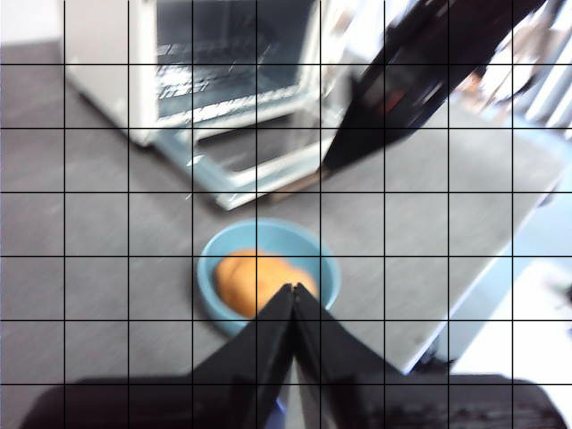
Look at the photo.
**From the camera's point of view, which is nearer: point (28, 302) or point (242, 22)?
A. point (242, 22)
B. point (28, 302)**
B

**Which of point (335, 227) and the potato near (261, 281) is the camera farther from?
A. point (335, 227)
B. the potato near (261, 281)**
A

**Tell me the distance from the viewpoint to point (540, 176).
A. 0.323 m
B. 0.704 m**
B

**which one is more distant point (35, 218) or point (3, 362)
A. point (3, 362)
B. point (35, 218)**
B

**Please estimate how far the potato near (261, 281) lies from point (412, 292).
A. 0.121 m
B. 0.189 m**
B

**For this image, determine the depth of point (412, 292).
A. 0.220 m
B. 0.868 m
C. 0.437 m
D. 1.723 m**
C

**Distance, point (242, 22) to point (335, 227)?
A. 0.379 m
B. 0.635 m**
A

